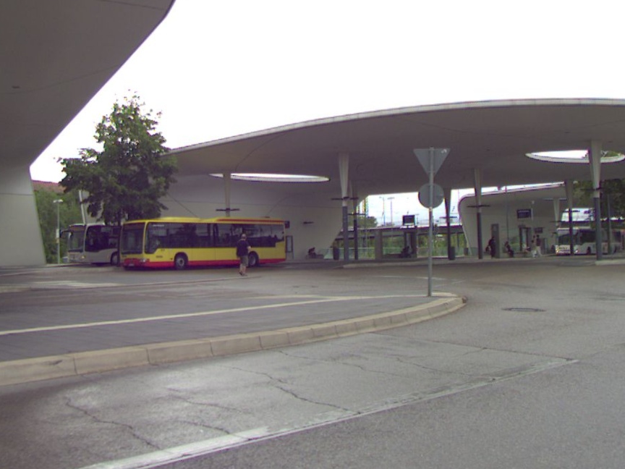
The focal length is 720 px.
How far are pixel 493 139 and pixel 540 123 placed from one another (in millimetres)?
4693

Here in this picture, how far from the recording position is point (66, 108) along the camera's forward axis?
3029 centimetres

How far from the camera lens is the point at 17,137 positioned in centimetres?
3474

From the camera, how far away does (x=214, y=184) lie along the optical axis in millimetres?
62261

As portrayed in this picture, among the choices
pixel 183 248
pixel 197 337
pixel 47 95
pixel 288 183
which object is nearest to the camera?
pixel 197 337

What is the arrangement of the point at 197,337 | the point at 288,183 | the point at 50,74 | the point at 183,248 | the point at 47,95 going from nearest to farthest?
the point at 197,337, the point at 50,74, the point at 47,95, the point at 183,248, the point at 288,183

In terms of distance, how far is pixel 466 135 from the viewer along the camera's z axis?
136 ft

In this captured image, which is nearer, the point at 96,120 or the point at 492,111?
the point at 492,111

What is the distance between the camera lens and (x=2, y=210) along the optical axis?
4799cm

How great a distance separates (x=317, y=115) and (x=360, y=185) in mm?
30449

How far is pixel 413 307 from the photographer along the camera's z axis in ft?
44.3

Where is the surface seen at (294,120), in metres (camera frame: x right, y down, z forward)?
(-1.05, -6.01, 39.63)

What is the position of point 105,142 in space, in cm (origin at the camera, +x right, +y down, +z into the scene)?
(-1193, -512, 4020)

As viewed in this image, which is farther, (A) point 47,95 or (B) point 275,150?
(B) point 275,150

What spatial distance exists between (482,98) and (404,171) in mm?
21997

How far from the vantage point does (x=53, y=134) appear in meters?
36.6

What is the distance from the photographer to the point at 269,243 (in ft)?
154

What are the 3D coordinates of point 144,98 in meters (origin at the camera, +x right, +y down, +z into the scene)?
(-10.52, -8.20, 43.96)

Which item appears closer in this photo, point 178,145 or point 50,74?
point 50,74

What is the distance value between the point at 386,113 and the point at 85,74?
16897 mm

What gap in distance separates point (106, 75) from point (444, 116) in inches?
726

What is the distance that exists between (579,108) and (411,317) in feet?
91.9

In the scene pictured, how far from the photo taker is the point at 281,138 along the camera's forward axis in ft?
136
